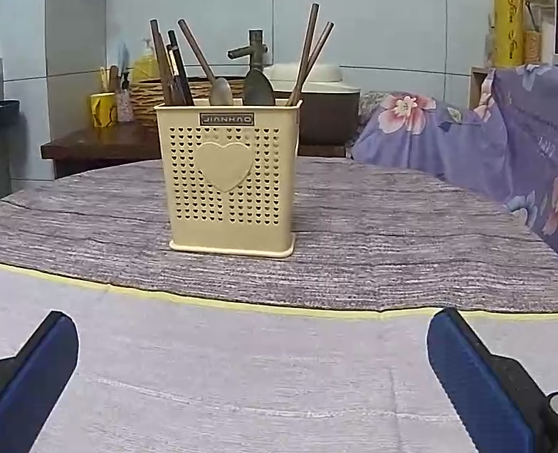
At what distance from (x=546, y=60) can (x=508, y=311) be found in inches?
39.83

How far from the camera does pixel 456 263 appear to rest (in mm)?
417

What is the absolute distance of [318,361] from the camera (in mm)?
295

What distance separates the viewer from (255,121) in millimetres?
397

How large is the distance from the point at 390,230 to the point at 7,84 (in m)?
1.114

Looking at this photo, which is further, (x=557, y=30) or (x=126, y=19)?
(x=126, y=19)

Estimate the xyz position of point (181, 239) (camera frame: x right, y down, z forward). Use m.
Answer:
(-0.104, 0.014, 0.460)

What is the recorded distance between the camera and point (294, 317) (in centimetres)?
34.8

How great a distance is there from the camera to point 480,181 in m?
0.971

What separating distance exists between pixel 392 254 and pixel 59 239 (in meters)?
0.379

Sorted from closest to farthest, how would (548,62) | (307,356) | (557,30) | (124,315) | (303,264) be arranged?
1. (307,356)
2. (124,315)
3. (303,264)
4. (557,30)
5. (548,62)

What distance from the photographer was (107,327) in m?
0.323

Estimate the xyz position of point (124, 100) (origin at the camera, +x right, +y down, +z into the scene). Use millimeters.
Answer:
(-488, -394, 1279)

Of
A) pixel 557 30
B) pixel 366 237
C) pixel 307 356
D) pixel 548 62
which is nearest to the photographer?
pixel 307 356

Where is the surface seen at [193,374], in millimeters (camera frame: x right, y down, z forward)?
(-56, 101, 281)

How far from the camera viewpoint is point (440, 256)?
1.421ft

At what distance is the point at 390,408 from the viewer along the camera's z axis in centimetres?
24.8

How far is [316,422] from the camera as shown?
0.240 meters

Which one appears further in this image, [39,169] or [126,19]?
[126,19]

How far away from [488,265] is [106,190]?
54.3 cm

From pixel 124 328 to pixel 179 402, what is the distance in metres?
0.098

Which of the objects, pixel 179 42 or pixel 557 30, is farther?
pixel 179 42

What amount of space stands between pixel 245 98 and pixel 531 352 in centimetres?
36.5
